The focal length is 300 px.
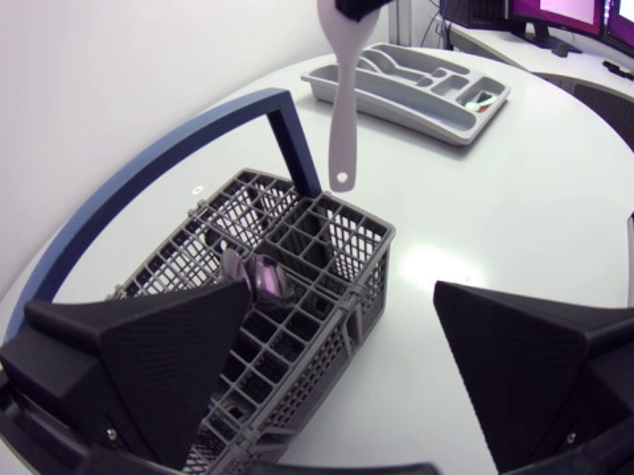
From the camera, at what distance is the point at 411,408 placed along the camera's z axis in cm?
21.8

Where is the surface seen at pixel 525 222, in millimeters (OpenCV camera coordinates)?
(260, -15, 310)

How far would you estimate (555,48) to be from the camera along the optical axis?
28.53 inches

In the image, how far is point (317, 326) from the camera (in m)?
0.163

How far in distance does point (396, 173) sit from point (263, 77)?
1.770 feet

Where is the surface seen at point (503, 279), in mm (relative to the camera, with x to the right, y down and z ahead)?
(198, 48, 274)

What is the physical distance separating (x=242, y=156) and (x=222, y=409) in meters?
0.422

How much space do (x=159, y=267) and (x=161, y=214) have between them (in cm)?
25.2

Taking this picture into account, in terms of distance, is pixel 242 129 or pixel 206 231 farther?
pixel 242 129

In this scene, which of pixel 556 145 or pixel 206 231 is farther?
pixel 556 145

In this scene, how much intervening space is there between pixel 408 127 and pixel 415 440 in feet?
1.454

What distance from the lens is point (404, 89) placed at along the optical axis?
0.481 metres

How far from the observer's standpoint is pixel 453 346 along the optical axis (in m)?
0.091

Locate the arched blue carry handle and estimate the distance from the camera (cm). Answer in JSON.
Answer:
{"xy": [151, 165], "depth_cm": 10.9}

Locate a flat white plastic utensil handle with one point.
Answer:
(342, 107)

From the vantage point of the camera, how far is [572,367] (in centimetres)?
3.7

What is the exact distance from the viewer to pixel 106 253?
0.393 meters

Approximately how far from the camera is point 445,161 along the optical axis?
1.311 feet

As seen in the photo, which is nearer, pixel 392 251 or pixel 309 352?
pixel 309 352

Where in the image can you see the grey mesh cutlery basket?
[196,238]
